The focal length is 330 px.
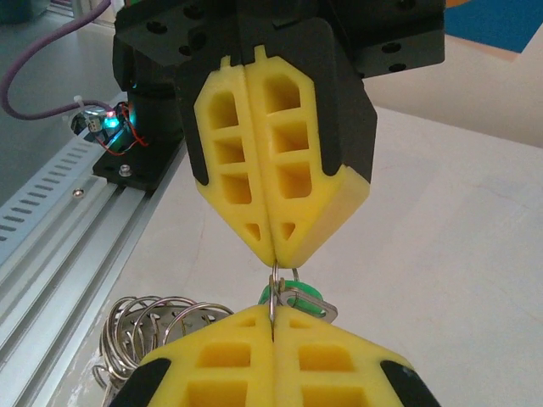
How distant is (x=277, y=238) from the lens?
9.9 cm

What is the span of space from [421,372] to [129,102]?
390 millimetres

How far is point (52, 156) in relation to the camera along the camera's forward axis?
1.187 ft

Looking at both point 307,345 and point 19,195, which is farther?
point 19,195

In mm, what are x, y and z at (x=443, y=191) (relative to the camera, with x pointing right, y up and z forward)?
(240, 17, 459)

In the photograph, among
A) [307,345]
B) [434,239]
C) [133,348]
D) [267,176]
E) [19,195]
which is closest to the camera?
[307,345]

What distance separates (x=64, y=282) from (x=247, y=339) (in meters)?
0.253

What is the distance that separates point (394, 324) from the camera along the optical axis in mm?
296

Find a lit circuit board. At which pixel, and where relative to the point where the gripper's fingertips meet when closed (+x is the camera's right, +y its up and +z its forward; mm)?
(105,123), offset (-190, 126, 287)

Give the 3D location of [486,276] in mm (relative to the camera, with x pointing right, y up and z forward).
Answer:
(235, -80, 359)

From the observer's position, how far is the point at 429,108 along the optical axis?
0.669 m

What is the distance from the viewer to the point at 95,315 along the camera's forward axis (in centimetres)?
25.1

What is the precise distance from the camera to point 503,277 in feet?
1.189

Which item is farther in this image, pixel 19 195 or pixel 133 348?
pixel 19 195

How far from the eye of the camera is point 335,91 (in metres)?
0.082

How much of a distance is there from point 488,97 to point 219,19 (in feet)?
2.332

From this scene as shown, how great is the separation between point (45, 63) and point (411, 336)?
1.963 ft

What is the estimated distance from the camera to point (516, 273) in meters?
0.372
